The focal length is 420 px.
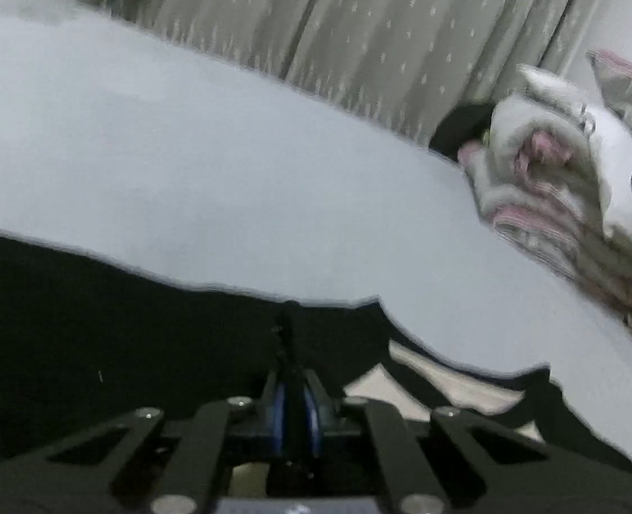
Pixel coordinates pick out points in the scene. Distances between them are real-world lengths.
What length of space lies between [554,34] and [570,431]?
2.459m

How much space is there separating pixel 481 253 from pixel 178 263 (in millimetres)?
444

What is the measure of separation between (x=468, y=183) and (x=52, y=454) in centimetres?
112.7

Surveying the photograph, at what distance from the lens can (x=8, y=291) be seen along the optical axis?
158 millimetres

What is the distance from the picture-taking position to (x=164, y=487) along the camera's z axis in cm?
6.1

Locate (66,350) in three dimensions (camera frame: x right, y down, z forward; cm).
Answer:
(-10.3, 3.7, 15.0)

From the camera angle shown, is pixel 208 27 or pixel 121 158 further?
pixel 208 27

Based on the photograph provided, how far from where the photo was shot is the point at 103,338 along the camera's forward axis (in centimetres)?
16.6

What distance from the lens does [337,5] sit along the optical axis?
1988 mm

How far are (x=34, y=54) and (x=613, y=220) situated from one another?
3.373 feet

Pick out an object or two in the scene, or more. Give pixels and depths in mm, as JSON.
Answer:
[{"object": "pale grey bed", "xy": [175, 148], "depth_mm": 405}, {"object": "black garment", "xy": [5, 301], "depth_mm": 153}]

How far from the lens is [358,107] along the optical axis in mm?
2209

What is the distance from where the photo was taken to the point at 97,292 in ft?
0.614

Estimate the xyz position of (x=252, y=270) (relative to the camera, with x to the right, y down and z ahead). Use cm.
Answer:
(-4.2, 0.8, 27.7)

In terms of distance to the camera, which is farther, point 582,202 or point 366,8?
point 366,8

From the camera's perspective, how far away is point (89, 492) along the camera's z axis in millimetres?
55

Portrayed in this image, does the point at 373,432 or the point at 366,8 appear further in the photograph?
the point at 366,8

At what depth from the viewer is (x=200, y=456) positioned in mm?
72
